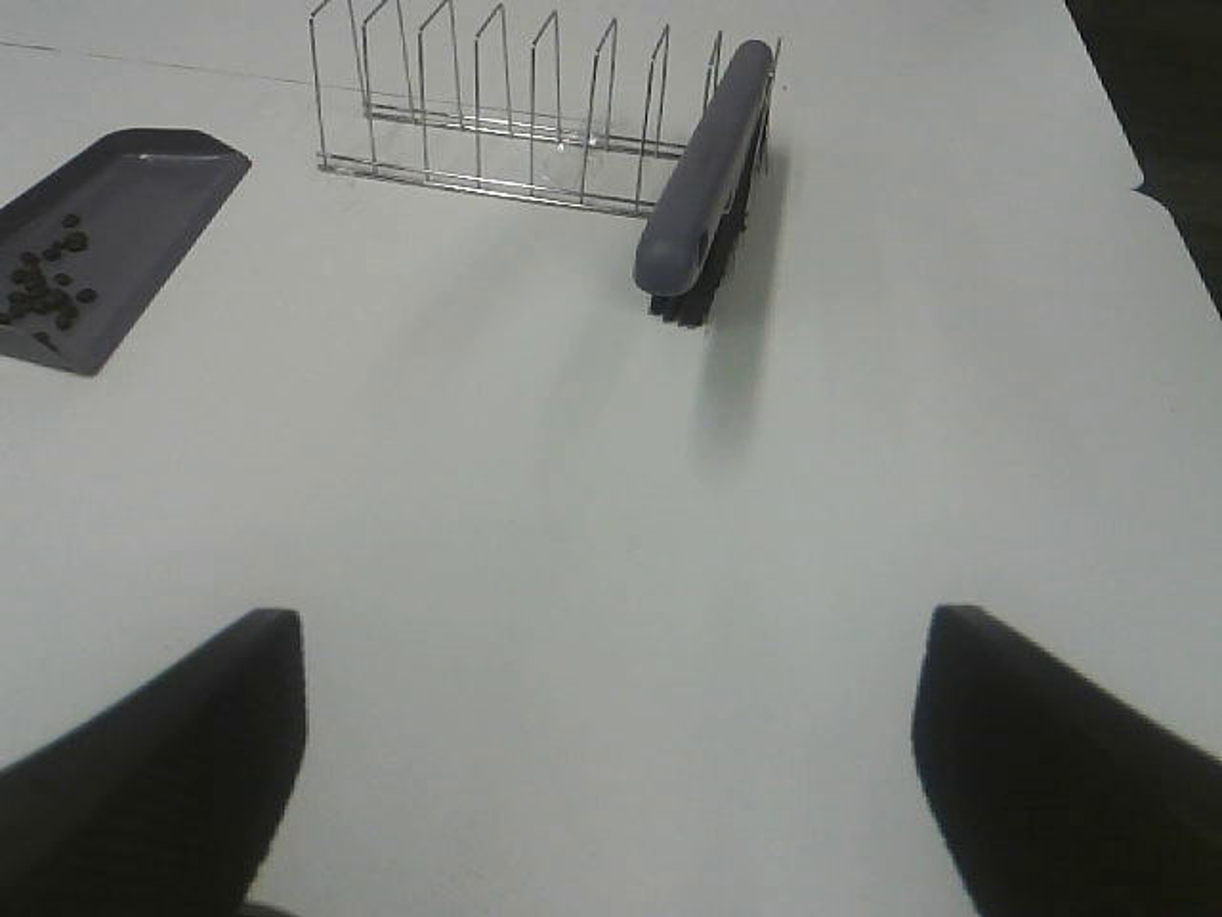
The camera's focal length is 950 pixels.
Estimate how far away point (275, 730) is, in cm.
10.8
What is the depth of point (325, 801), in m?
0.35
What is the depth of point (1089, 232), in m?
0.66
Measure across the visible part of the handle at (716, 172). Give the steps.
True size ≈ 3.2 cm
Edges: (681, 158), (738, 181)
Size in the image = sqrt((738 - 681)^2 + (181 - 158)^2) = 61 px
